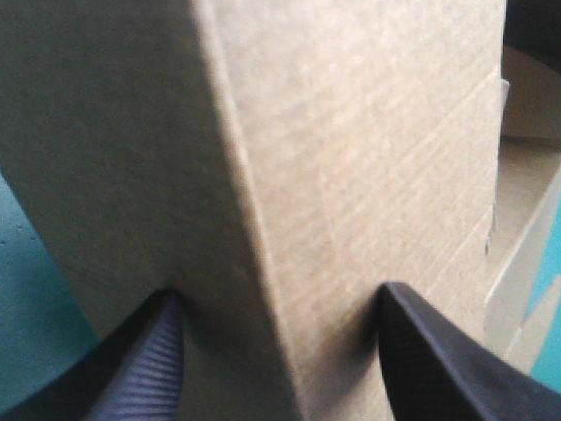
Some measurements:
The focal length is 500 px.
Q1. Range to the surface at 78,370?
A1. around 82 mm

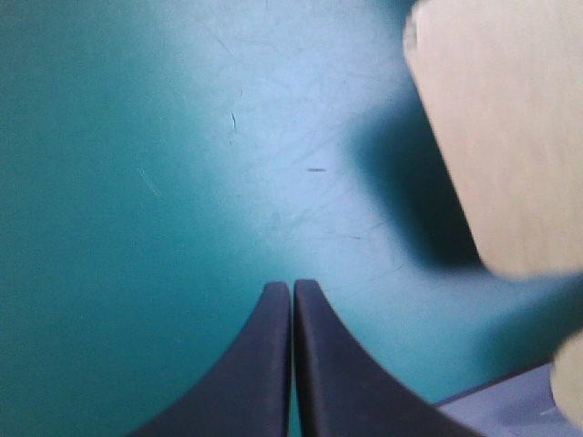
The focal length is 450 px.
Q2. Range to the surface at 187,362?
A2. around 213 mm

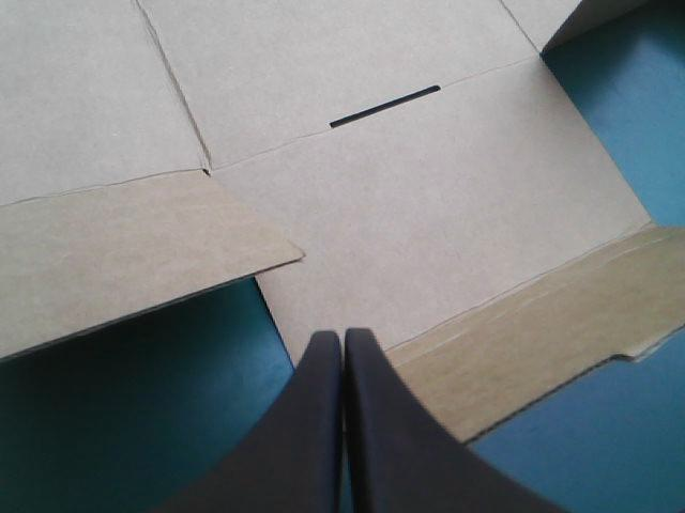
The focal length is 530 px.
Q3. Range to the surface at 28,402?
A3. around 184 mm

